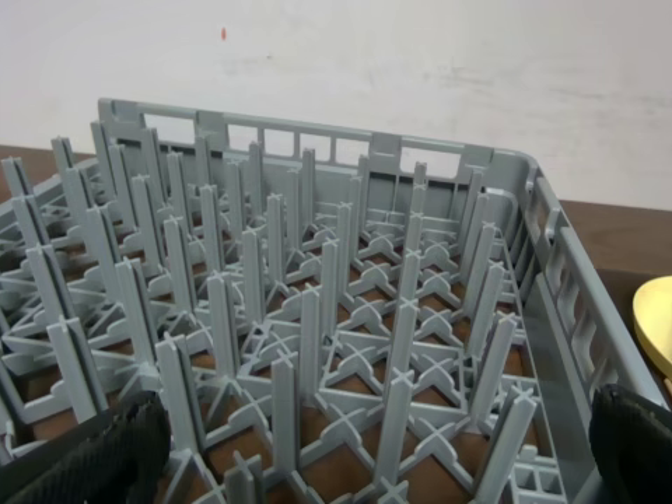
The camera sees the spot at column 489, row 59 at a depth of 20.5 inches.
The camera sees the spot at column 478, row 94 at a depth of 21.4 inches.
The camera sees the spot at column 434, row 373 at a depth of 11.8 inches.
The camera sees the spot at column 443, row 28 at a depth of 20.1 inches.
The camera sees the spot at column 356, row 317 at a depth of 13.7 inches.
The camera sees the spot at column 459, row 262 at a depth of 16.1 inches.
